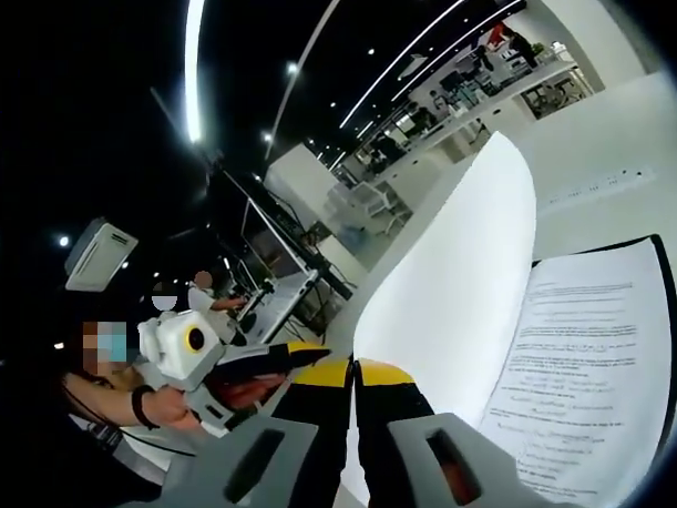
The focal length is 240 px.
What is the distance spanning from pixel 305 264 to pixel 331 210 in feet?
13.17

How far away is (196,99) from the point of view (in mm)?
1408

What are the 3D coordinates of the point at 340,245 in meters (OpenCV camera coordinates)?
(0.020, -0.076, 2.138)

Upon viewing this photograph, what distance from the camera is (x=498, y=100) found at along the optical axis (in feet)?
4.80

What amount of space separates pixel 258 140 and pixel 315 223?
1.96m

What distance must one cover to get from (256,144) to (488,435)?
4.53 m

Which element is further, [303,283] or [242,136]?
[242,136]

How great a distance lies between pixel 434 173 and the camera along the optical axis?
2270 millimetres

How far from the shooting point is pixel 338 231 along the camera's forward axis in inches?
172.20

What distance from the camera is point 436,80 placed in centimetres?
386.2

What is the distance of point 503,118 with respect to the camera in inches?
55.54

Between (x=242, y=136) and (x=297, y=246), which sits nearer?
(x=297, y=246)

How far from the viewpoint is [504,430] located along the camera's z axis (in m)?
0.11

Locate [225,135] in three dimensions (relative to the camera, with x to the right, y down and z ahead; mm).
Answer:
(-1783, -1852, 3027)

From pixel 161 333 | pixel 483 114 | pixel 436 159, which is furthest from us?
pixel 436 159

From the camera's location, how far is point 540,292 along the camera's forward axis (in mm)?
180

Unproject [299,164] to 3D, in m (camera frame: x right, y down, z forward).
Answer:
(-0.817, -1.860, 4.591)

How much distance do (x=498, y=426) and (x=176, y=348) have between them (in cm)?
28.8

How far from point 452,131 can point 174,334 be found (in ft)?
8.56

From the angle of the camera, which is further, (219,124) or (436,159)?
(219,124)

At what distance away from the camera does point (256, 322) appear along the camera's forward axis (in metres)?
0.69

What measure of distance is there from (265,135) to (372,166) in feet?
7.77

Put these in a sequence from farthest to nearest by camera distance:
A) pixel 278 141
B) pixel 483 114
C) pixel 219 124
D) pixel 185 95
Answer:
pixel 278 141, pixel 219 124, pixel 483 114, pixel 185 95
